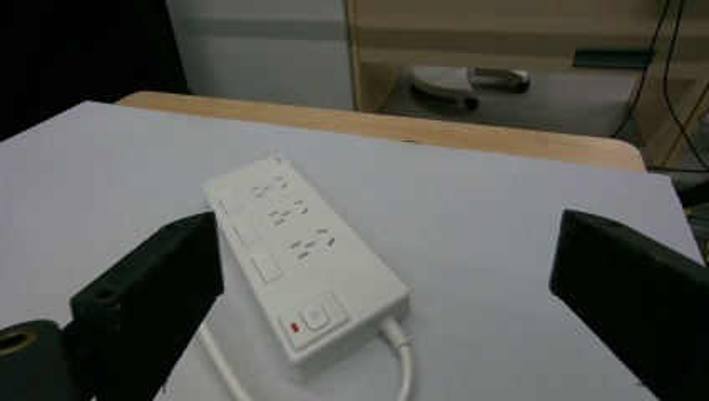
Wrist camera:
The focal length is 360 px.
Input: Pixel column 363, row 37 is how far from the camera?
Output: Estimated at 1.43 m.
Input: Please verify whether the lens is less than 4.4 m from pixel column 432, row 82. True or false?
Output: True
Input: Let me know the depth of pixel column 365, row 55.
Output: It's about 1.48 m away.
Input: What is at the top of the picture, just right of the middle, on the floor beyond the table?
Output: A pale base with dark casters
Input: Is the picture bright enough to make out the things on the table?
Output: Yes, the light is a bit dull but the things on the table are clear to see.
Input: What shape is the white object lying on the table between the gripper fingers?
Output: It is a long rectangular block.
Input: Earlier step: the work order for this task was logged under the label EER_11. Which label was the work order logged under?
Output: EER_11
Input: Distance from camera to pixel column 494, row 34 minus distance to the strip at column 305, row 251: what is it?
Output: By about 1.00 m.
